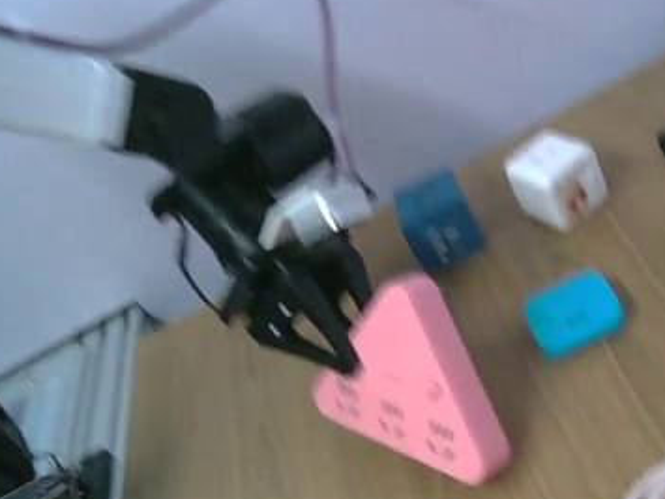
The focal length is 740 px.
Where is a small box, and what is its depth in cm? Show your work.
Location: (441, 216)
Opposite edges: (417, 180), (458, 265)
Span in pixels = sqrt((458 - 417)^2 + (265 - 180)^2) = 94 px
True span ≈ 8.3 cm
Depth = focal length * true span / span in pixels = 740 * 8.3 / 94 = 65.3 cm
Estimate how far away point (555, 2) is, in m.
0.76
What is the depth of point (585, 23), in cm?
78.5
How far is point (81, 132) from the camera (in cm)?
47.2
